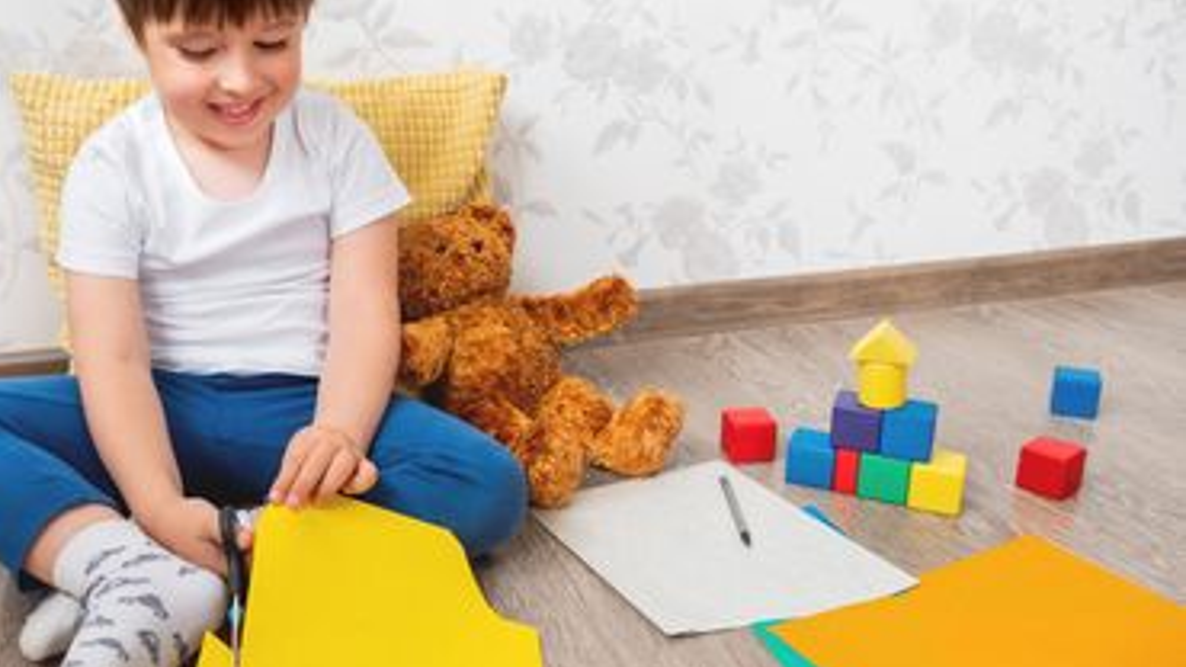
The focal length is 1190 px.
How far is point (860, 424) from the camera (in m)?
1.056
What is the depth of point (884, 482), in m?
1.056
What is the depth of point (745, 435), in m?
1.138
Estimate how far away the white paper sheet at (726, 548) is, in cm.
96.4
